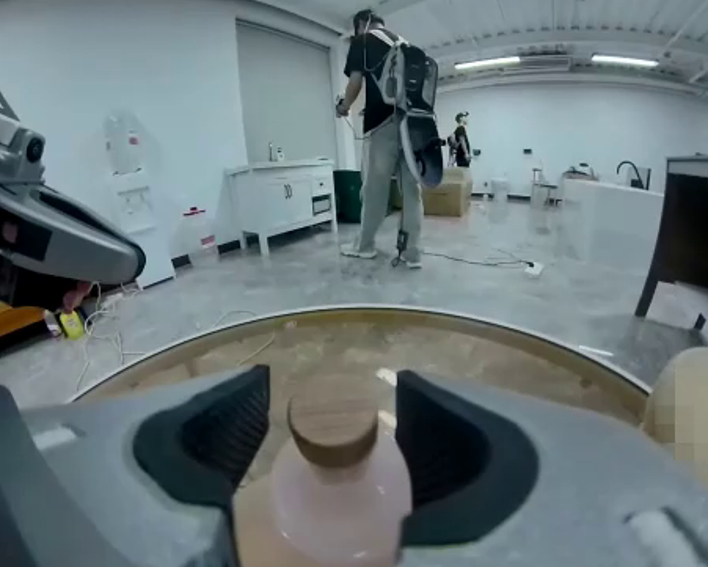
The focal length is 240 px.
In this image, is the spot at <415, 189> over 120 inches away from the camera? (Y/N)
N

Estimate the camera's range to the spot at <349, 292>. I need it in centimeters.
Its depth is about 132.6 centimeters.

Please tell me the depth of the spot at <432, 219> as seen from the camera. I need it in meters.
It's about 3.142 meters away.

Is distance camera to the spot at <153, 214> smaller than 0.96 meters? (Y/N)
N

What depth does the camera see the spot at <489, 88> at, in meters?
Its depth is about 3.945 meters.

